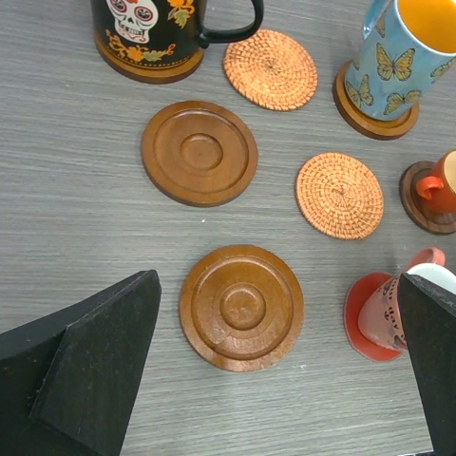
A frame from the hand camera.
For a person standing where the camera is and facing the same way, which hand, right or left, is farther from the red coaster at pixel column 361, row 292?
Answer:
Left
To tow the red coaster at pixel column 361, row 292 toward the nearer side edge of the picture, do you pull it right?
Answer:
Yes
